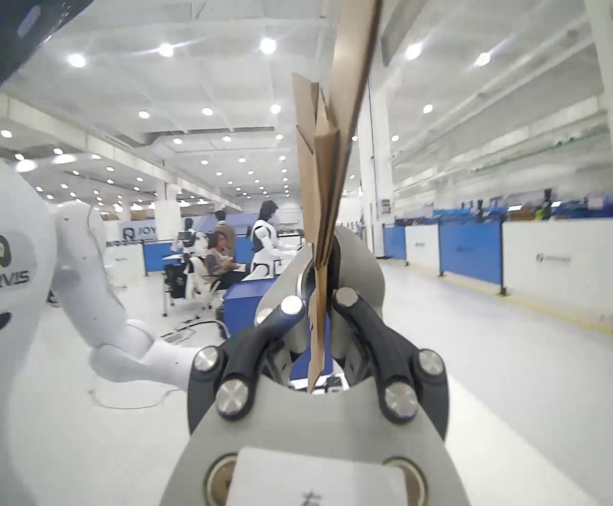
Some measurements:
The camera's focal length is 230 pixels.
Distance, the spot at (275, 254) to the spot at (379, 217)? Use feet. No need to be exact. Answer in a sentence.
Measured in 3D, the distance from the spot at (275, 254) to the spot at (379, 217) is 15 feet.
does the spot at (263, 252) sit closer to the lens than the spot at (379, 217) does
yes
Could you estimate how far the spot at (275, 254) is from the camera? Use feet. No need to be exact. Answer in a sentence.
The camera depth at the spot at (275, 254) is 8 feet.
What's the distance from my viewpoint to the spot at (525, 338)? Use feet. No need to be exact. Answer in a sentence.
In camera coordinates, the spot at (525, 338) has a depth of 7 feet.
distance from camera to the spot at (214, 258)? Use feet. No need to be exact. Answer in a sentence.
The image puts the spot at (214, 258) at a depth of 11 feet.
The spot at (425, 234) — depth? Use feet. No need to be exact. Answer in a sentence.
The range from the camera to the spot at (425, 234) is 18 feet.
